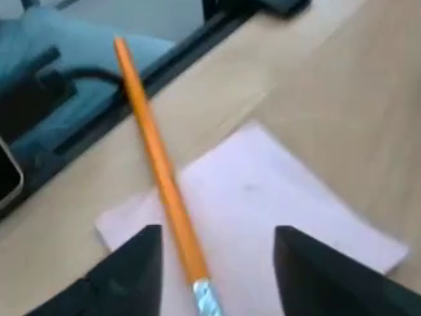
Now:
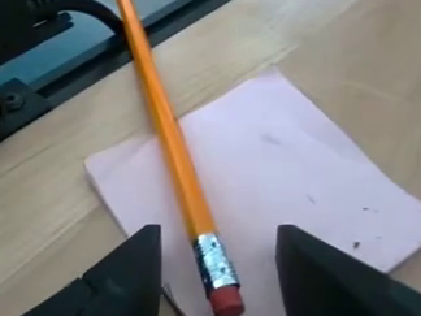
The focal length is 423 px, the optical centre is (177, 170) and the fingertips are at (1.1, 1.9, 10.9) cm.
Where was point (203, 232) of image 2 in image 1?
[197, 278]
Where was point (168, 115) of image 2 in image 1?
[165, 171]
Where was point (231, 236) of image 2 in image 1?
[221, 281]
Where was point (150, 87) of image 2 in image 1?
[148, 142]
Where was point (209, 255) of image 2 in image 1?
[202, 300]
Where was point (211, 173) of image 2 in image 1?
[204, 222]
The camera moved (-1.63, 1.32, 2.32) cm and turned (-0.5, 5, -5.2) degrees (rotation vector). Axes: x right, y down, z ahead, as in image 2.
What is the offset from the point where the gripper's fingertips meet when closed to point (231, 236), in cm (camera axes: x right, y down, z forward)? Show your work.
In image 1: (221, 281)
Lens distortion: small
Without the rotation = (221, 281) rotated by (0.5, -5, 5.2) degrees = (174, 278)
Disparity in x = 174 - 231 = -57 px
Pixels from centre = 174 - 177 = -3 px
Depth = (focal length · move right - pixels from centre · move ahead) / disparity = (423 · (-1.63) - (-3) · 2.32) / (-57) = (-689.49 - (-6.96)) / (-57) = -682.53 / (-57) = 12.0 cm
Right of the camera = (x - centre x) · depth / focal length = (231 - 177) · 12.0 / 423 = 1.5 cm
Down from the camera = (y - centre y) · depth / focal length = (236 - 170) · 12.0 / 423 = 1.9 cm
Offset = (right, down, depth) - fingertips = (1.5, 1.9, 12.0) - (1.1, 1.9, 10.9) = (0.4, 0.0, 1.1) cm
Between the fingers? maybe
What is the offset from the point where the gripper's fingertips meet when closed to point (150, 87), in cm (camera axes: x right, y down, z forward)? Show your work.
In image 1: (148, 142)
Lens distortion: small
Without the rotation = (148, 142) rotated by (0.5, -5, 5.2) degrees = (113, 134)
Disparity in y = 134 - 87 = 47 px
Pixels from centre = 134 - 170 = -36 px
Depth = (focal length · move down - pixels from centre · move ahead) / disparity = (423 · 1.32 - (-36) · 2.32) / 47 = (558.36 - (-83.52)) / 47 = 641.88 / 47 = 13.7 cm
Right of the camera = (x - centre x) · depth / focal length = (150 - 177) · 13.7 / 423 = -0.9 cm
Down from the camera = (y - centre y) · depth / focal length = (87 - 170) · 13.7 / 423 = -2.7 cm
Offset = (right, down, depth) - fingertips = (-0.9, -2.7, 13.7) - (1.1, 1.9, 10.9) = (-2.0, -4.6, 2.8) cm
Between the fingers? no
